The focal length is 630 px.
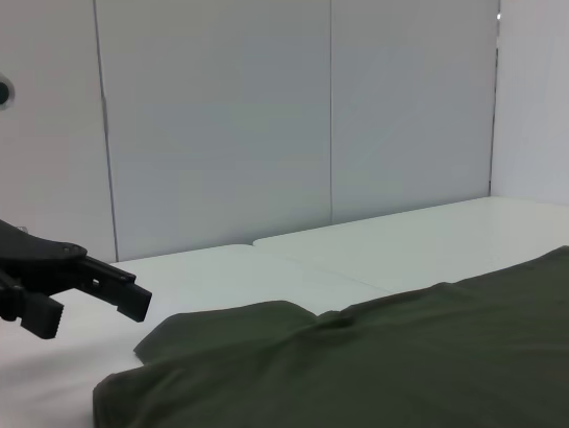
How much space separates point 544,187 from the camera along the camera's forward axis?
121.1 centimetres

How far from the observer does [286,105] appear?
1.01 meters

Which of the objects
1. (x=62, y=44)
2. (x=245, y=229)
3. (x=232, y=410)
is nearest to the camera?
(x=232, y=410)

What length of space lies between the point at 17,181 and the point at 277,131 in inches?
15.78

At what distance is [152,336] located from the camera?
23.13 inches

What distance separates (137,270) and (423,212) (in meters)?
0.58

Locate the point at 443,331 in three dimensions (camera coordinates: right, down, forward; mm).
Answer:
(147, 108, 586)

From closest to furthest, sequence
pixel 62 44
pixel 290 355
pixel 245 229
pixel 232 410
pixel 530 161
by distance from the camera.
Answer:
pixel 232 410, pixel 290 355, pixel 62 44, pixel 245 229, pixel 530 161

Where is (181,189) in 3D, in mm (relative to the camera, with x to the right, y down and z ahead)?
(-153, -36, 936)

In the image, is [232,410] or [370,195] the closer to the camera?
[232,410]

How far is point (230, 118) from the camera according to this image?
0.96 m

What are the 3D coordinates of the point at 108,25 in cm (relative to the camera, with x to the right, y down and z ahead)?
(-23.2, -24.8, 83.9)

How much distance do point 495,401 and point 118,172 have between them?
602 millimetres

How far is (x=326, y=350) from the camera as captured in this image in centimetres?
54.2

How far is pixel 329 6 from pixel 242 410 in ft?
2.49

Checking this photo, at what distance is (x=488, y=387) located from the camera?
475 millimetres

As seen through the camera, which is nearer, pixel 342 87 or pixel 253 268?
pixel 253 268

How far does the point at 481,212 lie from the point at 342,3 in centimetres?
45.1

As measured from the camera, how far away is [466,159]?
1.27 meters

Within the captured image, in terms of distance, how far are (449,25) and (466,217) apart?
35.7 centimetres

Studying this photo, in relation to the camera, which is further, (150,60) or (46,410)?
(150,60)

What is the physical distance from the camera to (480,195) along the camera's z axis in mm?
1309

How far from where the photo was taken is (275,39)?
3.220 feet
